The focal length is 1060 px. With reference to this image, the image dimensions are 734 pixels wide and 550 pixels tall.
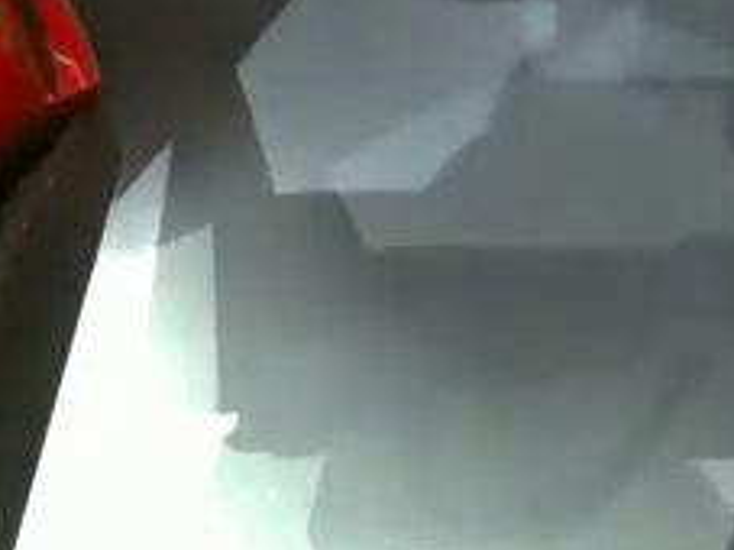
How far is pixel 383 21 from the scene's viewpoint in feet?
0.55

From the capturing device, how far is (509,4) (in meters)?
0.17

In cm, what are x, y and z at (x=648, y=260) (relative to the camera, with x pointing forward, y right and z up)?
(16.8, 4.6, 0.2)

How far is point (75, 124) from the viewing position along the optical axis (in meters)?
0.11

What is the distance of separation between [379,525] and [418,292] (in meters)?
0.04

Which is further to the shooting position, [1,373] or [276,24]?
[276,24]

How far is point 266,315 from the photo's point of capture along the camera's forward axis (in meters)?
0.17

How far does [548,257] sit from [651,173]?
0.86 inches

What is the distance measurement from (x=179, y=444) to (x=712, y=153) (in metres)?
0.10

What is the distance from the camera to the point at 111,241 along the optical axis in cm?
17.0

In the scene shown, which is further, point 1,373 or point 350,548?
point 350,548

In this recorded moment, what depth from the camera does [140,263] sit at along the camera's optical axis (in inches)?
6.68

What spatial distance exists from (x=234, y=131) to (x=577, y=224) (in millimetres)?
57

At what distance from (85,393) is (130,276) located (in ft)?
0.06

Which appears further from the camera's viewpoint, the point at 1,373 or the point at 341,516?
the point at 341,516

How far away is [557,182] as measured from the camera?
0.17 meters

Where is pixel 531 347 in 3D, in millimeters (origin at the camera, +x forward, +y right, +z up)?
(168, 27, -11)

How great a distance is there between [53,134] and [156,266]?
0.197 feet

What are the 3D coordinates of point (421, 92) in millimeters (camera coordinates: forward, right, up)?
(169, 9, 30)

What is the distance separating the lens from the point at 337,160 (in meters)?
0.17

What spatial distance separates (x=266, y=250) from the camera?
0.554 ft
